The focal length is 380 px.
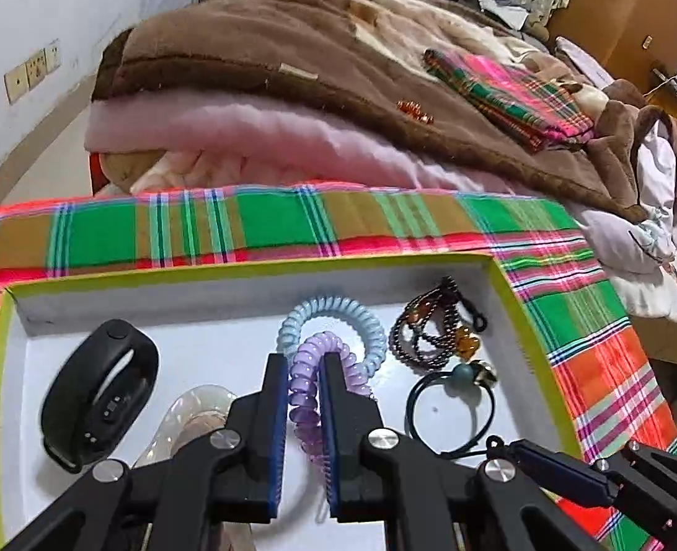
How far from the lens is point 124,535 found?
0.054m

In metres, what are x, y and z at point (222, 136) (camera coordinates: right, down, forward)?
(-0.109, -0.134, 0.336)

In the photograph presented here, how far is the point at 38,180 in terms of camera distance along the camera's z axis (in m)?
0.789

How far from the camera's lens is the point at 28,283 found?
135 millimetres

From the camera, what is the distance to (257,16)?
390mm

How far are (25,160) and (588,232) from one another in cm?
131.5

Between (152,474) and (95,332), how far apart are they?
69 millimetres

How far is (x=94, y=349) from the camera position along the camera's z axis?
0.110 m

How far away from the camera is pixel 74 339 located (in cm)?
15.6

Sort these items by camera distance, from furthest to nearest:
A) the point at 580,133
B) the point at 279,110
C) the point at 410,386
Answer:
the point at 580,133 → the point at 279,110 → the point at 410,386

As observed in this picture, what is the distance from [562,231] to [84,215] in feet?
1.350

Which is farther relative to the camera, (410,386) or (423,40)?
(423,40)

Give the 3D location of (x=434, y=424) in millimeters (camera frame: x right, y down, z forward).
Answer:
(52, 78, 186)

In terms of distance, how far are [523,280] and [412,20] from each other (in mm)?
824

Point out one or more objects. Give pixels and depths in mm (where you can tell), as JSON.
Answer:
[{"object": "black wristband", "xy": [98, 391], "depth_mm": 106}, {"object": "purple coil hair tie", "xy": [307, 391]}]

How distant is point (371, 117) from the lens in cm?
37.5

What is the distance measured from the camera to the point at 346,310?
20.7 cm

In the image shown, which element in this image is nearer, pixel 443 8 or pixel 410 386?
pixel 410 386
